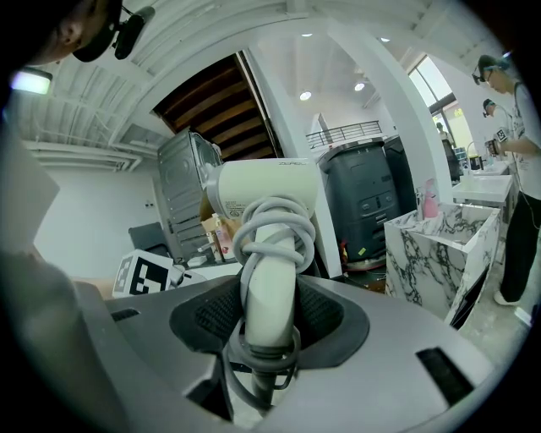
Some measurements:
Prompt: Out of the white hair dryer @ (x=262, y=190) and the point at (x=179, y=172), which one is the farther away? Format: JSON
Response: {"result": "point at (x=179, y=172)"}

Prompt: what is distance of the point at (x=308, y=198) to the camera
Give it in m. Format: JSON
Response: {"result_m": 0.12}

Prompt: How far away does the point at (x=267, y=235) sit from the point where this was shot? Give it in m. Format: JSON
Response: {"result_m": 0.10}

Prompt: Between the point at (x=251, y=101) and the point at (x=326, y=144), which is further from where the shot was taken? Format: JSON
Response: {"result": "point at (x=326, y=144)"}

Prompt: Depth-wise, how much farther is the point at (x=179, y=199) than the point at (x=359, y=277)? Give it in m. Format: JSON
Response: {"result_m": 0.19}

